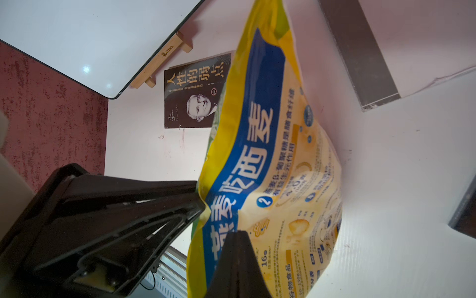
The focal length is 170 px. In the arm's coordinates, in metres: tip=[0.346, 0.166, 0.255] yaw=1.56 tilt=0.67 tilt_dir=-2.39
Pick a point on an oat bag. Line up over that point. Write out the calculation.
Oat bag: pixel (268, 187)
Spot straight below the gripper: (300, 176)
Gap right in the picture ~ 0.010 m (measured in the arm's xy plane; from this camera angle, the point appears left of the landing spot)
Gap up in the picture ~ 0.024 m (measured in the arm's xy plane; from this camera angle, the point appears below the landing spot)
Picture right, in the arm's axes = (cos(yaw), sin(yaw)) = (cos(1.56), sin(1.56)) = (0.011, 1.000)
Picture up, in the arm's axes = (-sin(yaw), cos(yaw)) = (-1.000, 0.011)
Move = gap right * picture right + gap up * picture up = 0.010 * (0.011, 1.000) + 0.024 * (-1.000, 0.011) = (-0.024, 0.010) m
New position = tip + move = (0.346, 0.166) + (-0.024, 0.010) = (0.322, 0.176) m
Length of the move = sqrt((-0.024)**2 + 0.010**2) = 0.026 m
Lined up to begin with (within 0.02 m)? 0.026 >= 0.02, so no
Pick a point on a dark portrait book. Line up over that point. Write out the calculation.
Dark portrait book: pixel (194, 82)
Spot straight below the gripper: (300, 176)
Gap right in the picture ~ -0.238 m
Gap up in the picture ~ 0.193 m
Picture right, in the arm's axes = (cos(yaw), sin(yaw)) = (cos(1.56), sin(1.56)) = (0.011, 1.000)
Picture up, in the arm's axes = (-sin(yaw), cos(yaw)) = (-1.000, 0.011)
Move = gap right * picture right + gap up * picture up = -0.238 * (0.011, 1.000) + 0.193 * (-1.000, 0.011) = (-0.196, -0.236) m
New position = tip + move = (0.346, 0.166) + (-0.196, -0.236) = (0.150, -0.070) m
Length of the move = sqrt((-0.196)**2 + (-0.236)**2) = 0.307 m
Lined up to begin with (within 0.02 m)? 0.307 >= 0.02, so no
